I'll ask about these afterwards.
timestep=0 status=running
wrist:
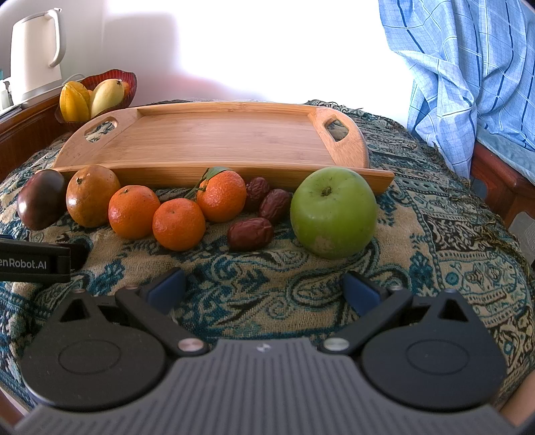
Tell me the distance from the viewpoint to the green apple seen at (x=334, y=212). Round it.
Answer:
roughly 14 centimeters
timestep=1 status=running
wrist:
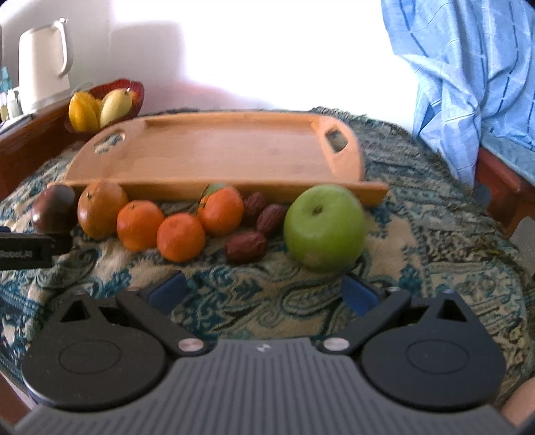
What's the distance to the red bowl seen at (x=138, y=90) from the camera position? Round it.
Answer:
roughly 51 centimeters
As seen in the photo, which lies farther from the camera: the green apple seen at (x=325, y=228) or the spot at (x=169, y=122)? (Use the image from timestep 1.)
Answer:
the spot at (x=169, y=122)
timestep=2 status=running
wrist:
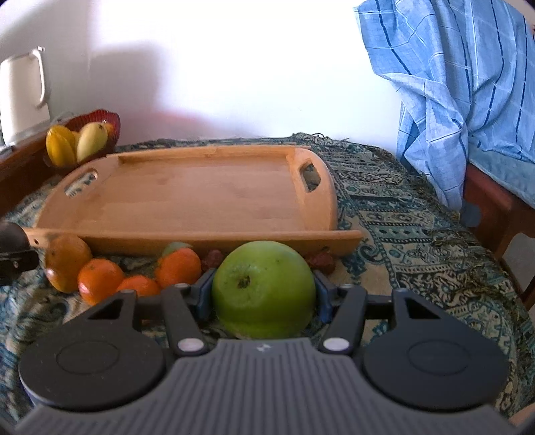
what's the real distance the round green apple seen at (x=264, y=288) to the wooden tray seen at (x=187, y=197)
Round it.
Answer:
roughly 22 centimeters
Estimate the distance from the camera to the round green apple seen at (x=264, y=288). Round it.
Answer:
roughly 10 centimeters
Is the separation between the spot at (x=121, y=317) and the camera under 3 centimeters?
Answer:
no
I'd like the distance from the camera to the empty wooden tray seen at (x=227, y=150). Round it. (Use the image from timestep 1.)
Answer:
roughly 32 centimeters
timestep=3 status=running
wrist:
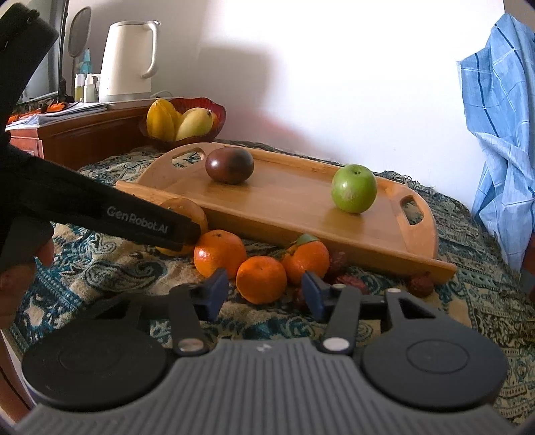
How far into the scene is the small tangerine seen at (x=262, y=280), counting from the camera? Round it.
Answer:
roughly 17 centimeters
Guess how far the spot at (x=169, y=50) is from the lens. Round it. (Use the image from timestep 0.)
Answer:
roughly 57 centimeters
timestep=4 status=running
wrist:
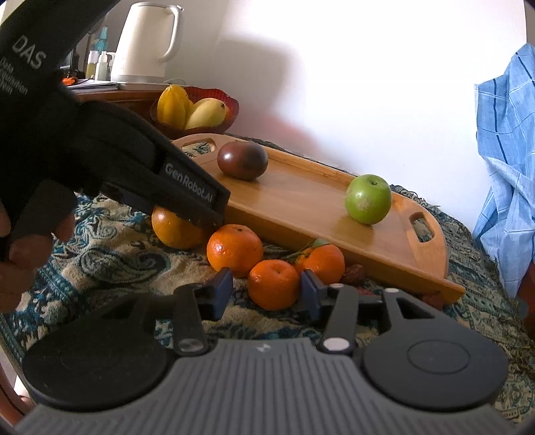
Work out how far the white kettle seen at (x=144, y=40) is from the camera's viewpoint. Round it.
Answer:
roughly 48 centimeters
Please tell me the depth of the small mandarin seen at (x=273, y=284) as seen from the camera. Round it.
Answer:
roughly 15 centimeters
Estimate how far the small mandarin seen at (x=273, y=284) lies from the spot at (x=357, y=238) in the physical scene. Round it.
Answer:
roughly 14 centimeters
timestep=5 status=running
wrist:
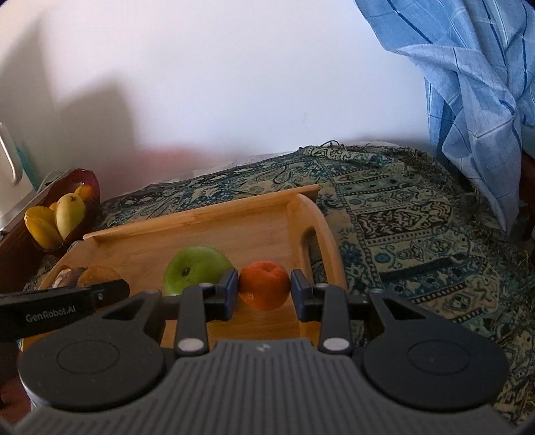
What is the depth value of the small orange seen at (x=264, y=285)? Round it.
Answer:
roughly 13 centimeters
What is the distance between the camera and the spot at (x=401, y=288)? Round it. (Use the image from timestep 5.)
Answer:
roughly 18 centimeters
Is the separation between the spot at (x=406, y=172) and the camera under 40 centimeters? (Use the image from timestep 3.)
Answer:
no
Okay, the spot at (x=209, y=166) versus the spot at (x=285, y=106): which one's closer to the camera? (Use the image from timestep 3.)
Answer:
the spot at (x=209, y=166)
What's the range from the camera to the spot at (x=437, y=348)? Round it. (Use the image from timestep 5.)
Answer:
roughly 5 centimeters
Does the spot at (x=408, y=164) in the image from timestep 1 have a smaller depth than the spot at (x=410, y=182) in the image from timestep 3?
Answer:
yes
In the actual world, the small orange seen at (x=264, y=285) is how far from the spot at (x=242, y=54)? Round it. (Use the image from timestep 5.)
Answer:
roughly 49 centimeters
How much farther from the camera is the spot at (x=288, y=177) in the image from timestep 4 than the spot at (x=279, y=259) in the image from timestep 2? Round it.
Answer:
26 centimeters
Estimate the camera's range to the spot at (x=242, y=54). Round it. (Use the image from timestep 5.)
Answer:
roughly 45 centimeters
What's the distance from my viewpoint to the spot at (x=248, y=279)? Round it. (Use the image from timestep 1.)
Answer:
roughly 16 centimeters
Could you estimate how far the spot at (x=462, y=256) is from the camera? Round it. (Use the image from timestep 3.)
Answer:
roughly 25 centimeters
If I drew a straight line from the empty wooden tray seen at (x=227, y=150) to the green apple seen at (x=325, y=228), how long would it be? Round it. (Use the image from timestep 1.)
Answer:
roughly 21 centimeters
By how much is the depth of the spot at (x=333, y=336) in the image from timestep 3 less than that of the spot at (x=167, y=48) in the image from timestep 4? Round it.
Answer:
46 centimeters
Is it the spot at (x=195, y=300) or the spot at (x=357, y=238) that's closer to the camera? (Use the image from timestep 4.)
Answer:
the spot at (x=195, y=300)
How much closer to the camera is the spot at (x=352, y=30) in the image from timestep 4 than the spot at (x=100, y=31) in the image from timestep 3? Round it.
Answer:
18 centimeters
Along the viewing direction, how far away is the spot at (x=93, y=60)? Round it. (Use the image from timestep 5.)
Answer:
roughly 43 centimeters
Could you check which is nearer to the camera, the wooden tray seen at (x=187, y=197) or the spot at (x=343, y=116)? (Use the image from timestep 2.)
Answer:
the wooden tray seen at (x=187, y=197)
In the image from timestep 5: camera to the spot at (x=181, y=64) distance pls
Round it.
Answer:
roughly 46 centimeters
